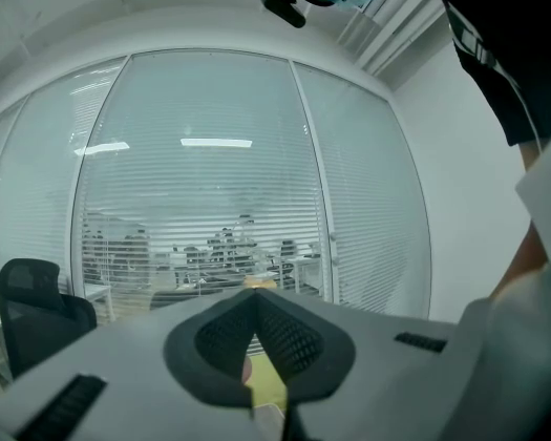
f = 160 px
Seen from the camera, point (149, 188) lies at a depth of 454 millimeters.
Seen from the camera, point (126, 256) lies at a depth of 402 millimeters.
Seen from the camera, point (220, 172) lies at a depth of 554 millimeters.
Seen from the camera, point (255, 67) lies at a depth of 689 millimeters.
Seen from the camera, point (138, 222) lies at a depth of 430 millimeters.
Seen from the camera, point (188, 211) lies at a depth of 500 millimeters.
